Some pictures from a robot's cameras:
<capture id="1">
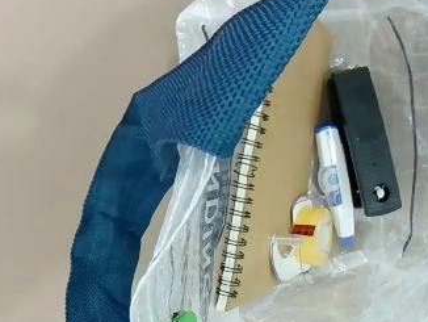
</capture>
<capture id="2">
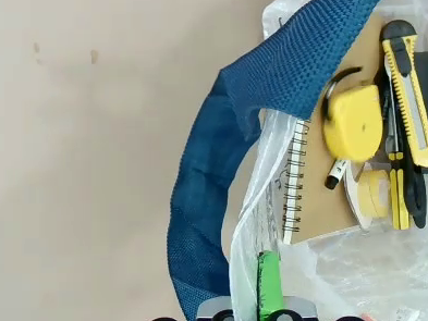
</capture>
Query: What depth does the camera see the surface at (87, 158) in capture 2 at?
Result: 358 mm
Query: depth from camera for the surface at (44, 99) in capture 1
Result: 339 mm
